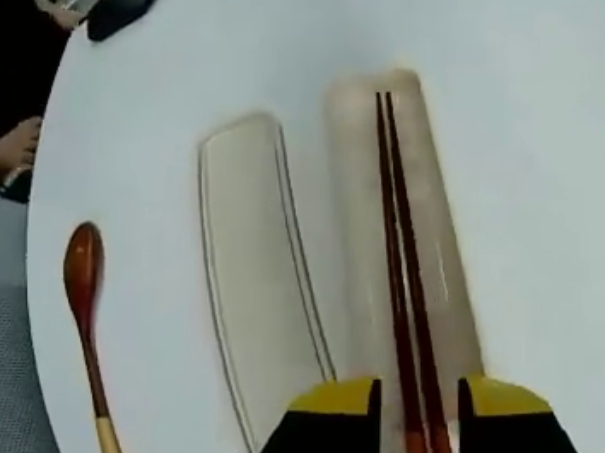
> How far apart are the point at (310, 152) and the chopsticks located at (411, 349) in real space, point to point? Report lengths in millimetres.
Around 115 millimetres.
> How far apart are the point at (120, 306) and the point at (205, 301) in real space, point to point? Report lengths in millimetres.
Around 69 millimetres.
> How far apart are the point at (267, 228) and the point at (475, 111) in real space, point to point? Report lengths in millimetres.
Around 131 millimetres.
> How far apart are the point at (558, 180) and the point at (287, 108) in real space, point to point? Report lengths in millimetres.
Around 160 millimetres.
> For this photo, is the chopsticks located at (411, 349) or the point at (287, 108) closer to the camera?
That's the chopsticks located at (411, 349).
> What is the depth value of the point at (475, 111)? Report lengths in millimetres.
The camera is 177 millimetres from the point at (475, 111).
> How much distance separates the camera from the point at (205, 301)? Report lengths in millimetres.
It's roughly 190 millimetres from the lens.
